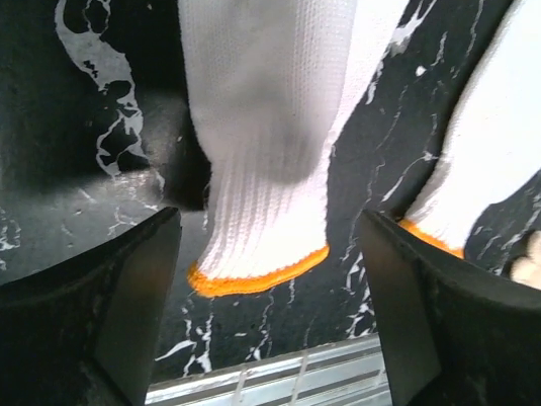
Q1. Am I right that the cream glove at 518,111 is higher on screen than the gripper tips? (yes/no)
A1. Yes

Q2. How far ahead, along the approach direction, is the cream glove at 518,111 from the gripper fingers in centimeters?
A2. 10.8 centimeters

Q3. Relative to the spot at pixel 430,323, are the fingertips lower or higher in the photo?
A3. Higher

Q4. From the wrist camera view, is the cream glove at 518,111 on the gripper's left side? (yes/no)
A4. No

